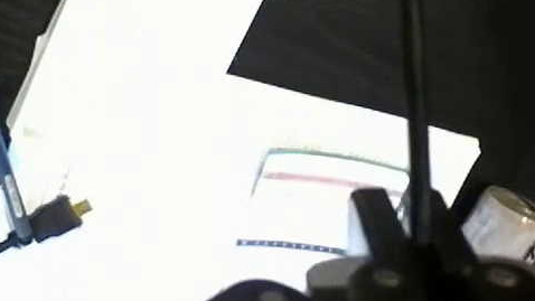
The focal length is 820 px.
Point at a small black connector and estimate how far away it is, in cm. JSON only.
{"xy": [56, 215], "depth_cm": 46.3}
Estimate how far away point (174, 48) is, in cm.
44.4
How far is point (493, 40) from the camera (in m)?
0.502
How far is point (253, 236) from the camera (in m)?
0.516
